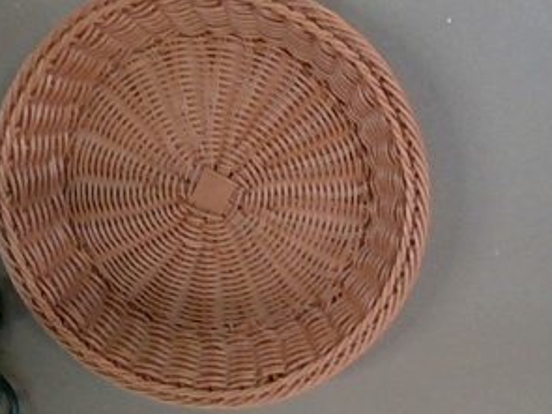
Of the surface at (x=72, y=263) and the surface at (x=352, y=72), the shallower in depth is the surface at (x=352, y=72).
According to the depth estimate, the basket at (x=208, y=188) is 518 millimetres from the camera.
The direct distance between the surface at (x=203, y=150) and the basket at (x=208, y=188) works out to 27 millimetres.
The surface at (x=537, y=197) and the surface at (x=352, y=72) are 168 millimetres apart.
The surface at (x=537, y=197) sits 513 millimetres from the camera.
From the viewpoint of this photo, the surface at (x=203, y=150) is 513 millimetres away.
